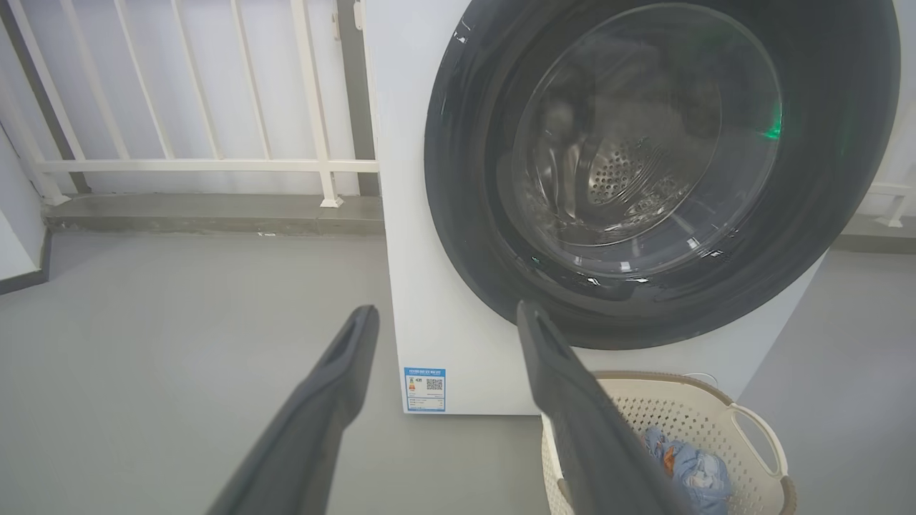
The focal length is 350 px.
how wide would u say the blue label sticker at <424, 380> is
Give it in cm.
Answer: It measures about 6.5 cm.
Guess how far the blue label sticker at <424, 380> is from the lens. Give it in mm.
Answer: 568 mm from the camera.
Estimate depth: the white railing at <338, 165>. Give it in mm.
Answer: Roughly 1300 mm from the viewpoint.
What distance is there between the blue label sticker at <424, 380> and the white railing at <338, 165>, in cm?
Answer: roughly 101.5 cm
